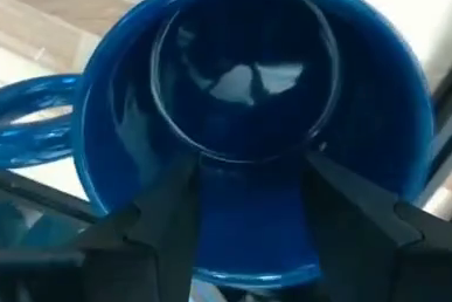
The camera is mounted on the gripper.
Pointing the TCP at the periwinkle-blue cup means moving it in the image up.
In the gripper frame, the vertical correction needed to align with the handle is 0.001 m up.
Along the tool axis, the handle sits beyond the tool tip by 0.012 m.
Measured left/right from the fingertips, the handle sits 0.081 m to the left.
